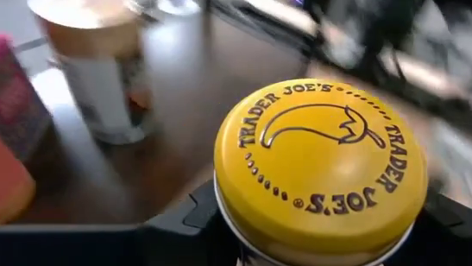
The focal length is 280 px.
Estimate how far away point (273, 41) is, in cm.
39.6
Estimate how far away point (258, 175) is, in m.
0.059
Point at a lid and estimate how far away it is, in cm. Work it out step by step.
Location: (320, 173)
Edge pixels: (214, 177), (426, 177)
Size in the image = 426 − 214 = 212 px
Actual size ≈ 4.7 cm
Depth = focal length × actual size / size in the image = 280 × 4.7 / 212 = 6.2 cm
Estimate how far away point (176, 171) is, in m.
0.229
